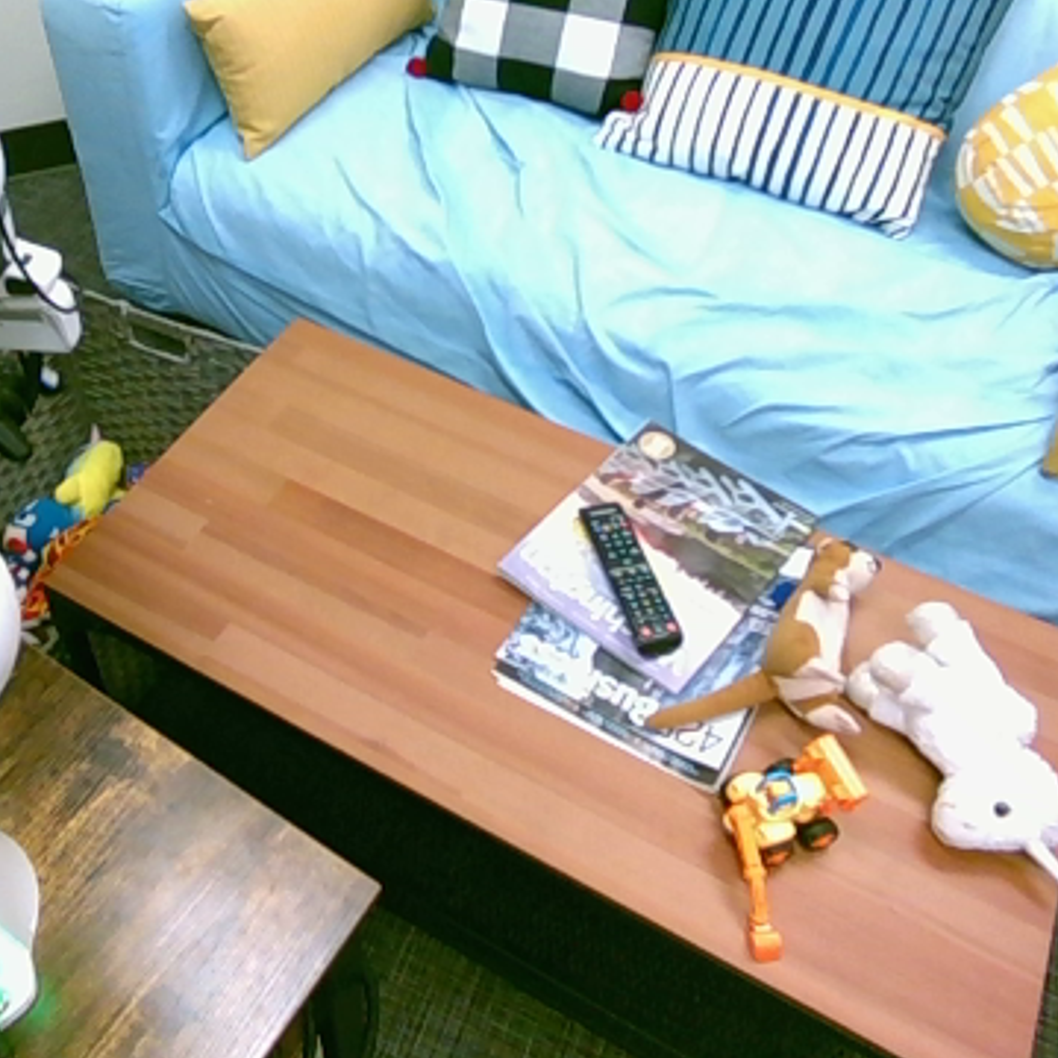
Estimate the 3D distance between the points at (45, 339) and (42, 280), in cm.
8.2
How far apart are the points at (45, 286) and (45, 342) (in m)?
0.08
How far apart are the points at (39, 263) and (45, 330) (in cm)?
7.6
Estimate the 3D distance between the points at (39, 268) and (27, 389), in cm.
16.8
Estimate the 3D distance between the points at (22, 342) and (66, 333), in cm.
5.5
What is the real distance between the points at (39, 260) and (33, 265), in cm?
1.3
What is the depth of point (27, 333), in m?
1.31
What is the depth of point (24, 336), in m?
1.31
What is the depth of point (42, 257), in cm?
128.1
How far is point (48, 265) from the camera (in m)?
1.27
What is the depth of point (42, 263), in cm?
127.4
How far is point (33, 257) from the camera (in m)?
1.28
